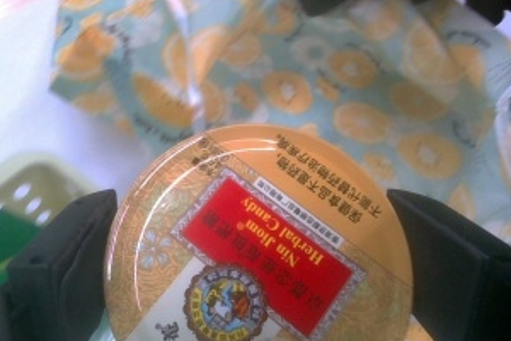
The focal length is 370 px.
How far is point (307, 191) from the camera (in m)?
0.074
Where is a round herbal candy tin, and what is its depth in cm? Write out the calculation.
Location: (258, 283)
Edges: (107, 260), (407, 257)
Size in pixels = √((407 - 107)² + (260 - 257)²) = 300 px
True size ≈ 5.8 cm
Distance from the camera = focal length · true size / size in pixels = 370 · 5.8 / 300 = 7.2 cm
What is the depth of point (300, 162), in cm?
7.6
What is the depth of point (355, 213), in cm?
7.3
